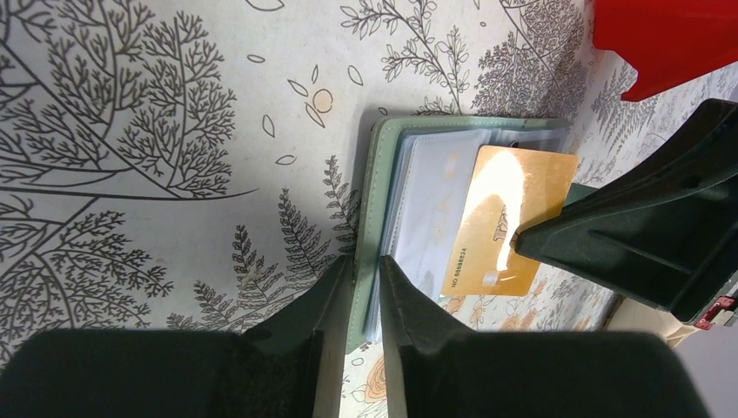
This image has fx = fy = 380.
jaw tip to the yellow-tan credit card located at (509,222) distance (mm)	86
